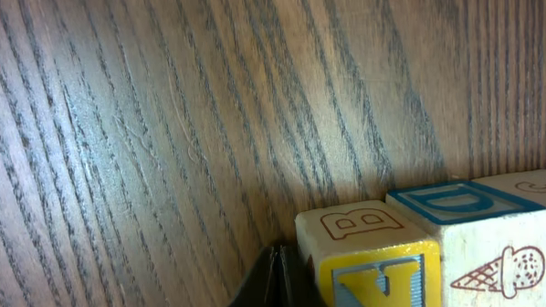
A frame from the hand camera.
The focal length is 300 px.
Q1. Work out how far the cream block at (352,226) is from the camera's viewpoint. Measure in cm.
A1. 8.1 centimetres

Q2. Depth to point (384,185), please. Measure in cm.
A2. 9.7 centimetres

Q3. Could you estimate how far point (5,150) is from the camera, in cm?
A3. 8.6 centimetres

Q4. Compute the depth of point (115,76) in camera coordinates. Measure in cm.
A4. 8.5 centimetres

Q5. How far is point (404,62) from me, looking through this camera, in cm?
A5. 9.1 centimetres

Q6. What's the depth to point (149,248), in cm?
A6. 9.4 centimetres

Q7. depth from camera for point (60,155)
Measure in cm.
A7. 8.7 centimetres

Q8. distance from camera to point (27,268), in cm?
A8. 9.2 centimetres

